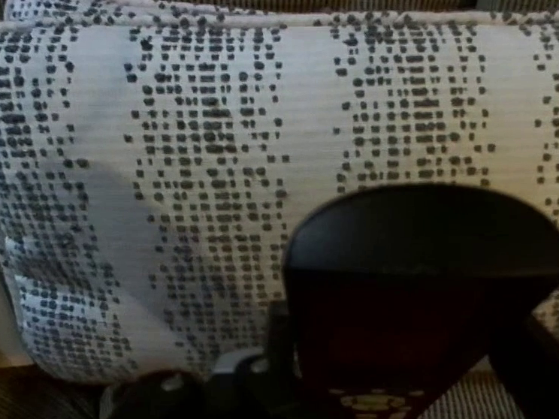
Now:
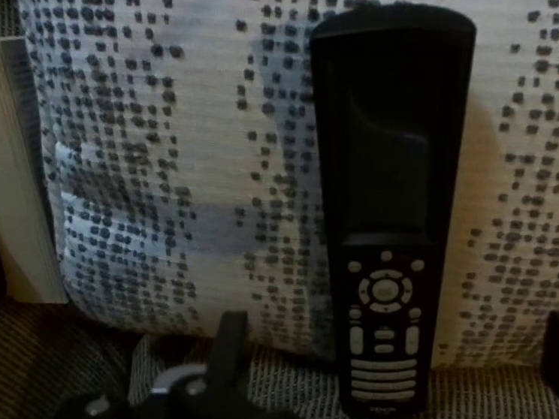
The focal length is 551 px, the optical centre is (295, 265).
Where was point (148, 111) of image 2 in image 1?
[68, 208]
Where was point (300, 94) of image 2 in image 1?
[180, 183]
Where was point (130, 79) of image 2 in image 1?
[51, 186]
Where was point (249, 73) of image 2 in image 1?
[139, 172]
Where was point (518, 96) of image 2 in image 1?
[346, 165]
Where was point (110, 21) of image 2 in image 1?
[30, 146]
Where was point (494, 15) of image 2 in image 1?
[315, 109]
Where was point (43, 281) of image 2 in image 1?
[11, 349]
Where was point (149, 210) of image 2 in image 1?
[84, 283]
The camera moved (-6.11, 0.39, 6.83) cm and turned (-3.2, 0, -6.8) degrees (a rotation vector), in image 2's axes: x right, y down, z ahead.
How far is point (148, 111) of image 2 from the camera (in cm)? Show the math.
Match in image 1: (68, 208)
Lens distortion: small
With the camera's turn undone = (68, 208) rotated by (3.2, 0, 6.8) degrees = (76, 150)
Parallax in x = 76 - 148 = -72 px
Pixels from centre = 76 - 295 = -219 px
Depth = (focal length × move right - pixels from centre × move ahead) / parallax = (551 × (-6.11) - (-219) × 6.83) / (-72) = (-3366.61 - (-1495.77)) / (-72) = -1870.84 / (-72) = 26.0 cm
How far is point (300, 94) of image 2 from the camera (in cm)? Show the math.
Match in image 1: (180, 183)
Lens distortion: small
With the camera's turn undone = (180, 183) rotated by (3.2, 0, 6.8) degrees = (191, 138)
Parallax in x = 191 - 300 = -109 px
Pixels from centre = 191 - 295 = -104 px
Depth = (focal length × move right - pixels from centre × move ahead) / parallax = (551 × (-6.11) - (-104) × 6.83) / (-109) = (-3366.61 - (-710.32)) / (-109) = -2656.29 / (-109) = 24.4 cm
